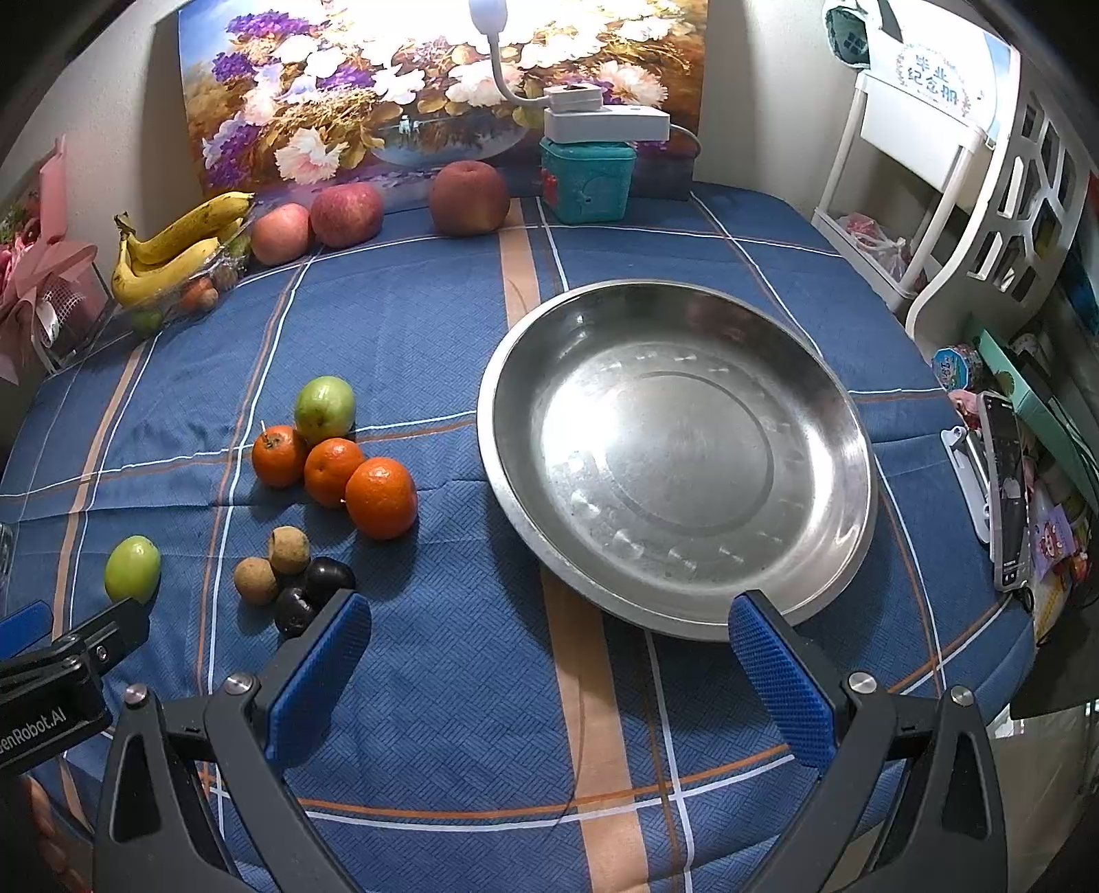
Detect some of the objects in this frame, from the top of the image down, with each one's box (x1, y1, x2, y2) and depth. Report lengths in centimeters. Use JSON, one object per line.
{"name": "white power strip", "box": [544, 105, 670, 144], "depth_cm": 27.9}
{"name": "teal plastic box", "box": [540, 138, 636, 224], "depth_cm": 32.4}
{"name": "red apple", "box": [429, 161, 510, 236], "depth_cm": 30.9}
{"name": "red apple", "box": [310, 183, 384, 249], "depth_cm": 31.4}
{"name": "red apple", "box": [251, 203, 310, 266], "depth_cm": 31.3}
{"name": "round metal tray", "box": [477, 281, 877, 640], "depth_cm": 23.6}
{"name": "brown longan", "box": [268, 526, 310, 576], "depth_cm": 18.1}
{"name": "black round fruit", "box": [304, 556, 356, 610], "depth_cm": 17.6}
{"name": "brown longan", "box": [234, 557, 278, 606], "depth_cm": 17.0}
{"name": "black round fruit", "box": [274, 587, 317, 638], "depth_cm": 16.6}

